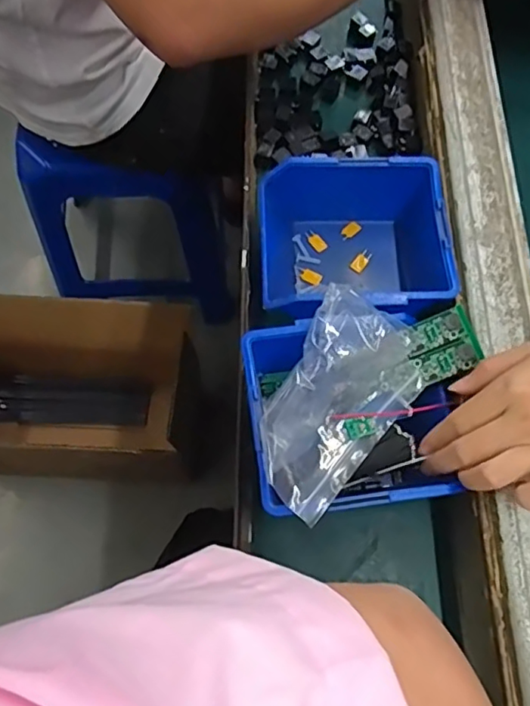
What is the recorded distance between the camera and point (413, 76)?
50.5 cm

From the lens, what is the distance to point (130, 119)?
682mm

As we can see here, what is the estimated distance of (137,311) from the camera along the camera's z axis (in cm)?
90.0

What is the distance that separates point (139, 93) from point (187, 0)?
0.256 m

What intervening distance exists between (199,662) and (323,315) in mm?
239

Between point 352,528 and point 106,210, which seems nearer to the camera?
point 352,528

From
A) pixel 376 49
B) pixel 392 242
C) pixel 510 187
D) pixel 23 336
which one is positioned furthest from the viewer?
pixel 23 336

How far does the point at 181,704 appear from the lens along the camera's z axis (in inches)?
5.74

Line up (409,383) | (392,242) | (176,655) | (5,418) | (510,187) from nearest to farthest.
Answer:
(176,655) → (409,383) → (510,187) → (392,242) → (5,418)

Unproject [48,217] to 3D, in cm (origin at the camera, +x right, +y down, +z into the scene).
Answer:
(-32.0, -20.0, 84.6)

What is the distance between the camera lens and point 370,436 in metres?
0.368

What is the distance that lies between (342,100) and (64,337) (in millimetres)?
620

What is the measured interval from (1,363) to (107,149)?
45.9cm

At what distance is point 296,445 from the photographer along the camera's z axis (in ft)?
1.181

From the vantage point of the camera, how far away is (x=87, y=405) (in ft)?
3.589

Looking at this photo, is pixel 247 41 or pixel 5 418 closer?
pixel 247 41

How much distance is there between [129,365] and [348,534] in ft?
2.252

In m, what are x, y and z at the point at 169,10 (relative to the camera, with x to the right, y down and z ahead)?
(-0.071, -0.255, 0.427)

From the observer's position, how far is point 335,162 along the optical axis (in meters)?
0.437

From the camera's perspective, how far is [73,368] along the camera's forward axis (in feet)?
3.352

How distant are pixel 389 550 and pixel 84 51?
560 mm

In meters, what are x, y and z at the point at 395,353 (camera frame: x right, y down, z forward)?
(0.089, 0.001, 0.391)

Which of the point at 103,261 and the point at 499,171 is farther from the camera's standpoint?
the point at 103,261
